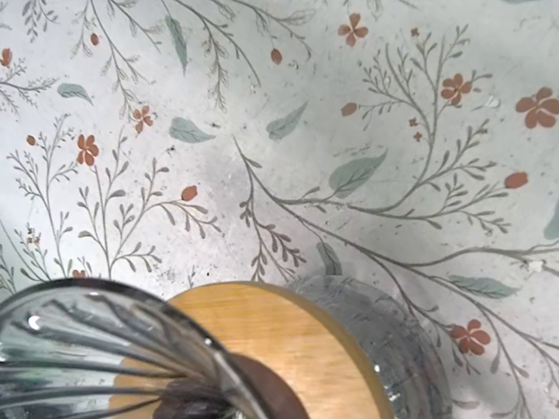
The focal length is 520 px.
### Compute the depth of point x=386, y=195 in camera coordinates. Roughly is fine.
25 centimetres

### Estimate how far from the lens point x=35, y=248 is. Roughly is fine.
35 centimetres

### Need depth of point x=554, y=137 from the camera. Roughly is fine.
22 centimetres

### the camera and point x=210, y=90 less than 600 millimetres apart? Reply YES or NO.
YES

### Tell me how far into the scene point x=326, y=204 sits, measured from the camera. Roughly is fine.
26 centimetres

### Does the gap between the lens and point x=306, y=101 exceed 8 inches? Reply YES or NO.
YES

